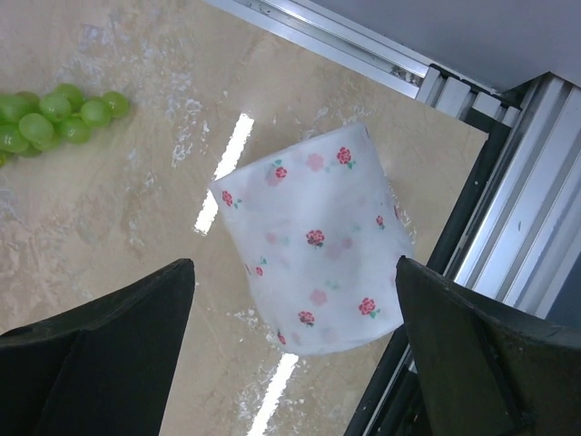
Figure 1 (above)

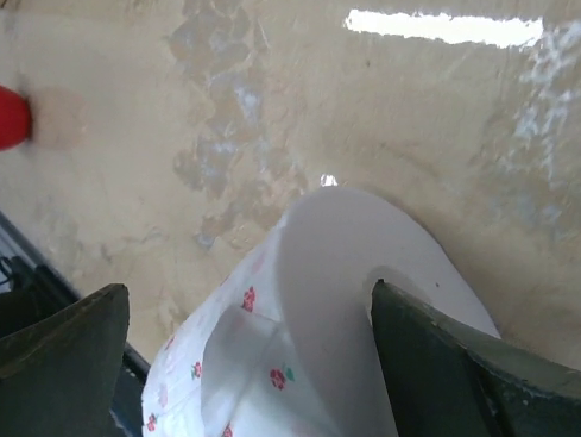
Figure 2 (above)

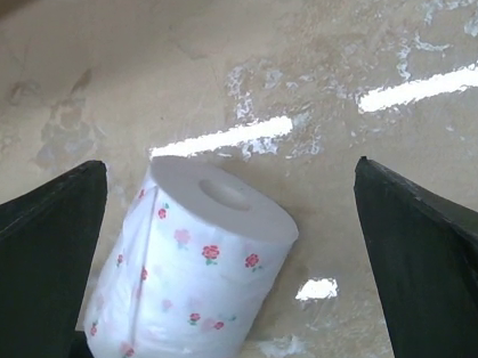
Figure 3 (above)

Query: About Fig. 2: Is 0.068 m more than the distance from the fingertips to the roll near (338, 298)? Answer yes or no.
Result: Yes.
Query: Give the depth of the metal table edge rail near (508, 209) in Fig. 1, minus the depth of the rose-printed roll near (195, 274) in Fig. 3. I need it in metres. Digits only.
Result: 0.049
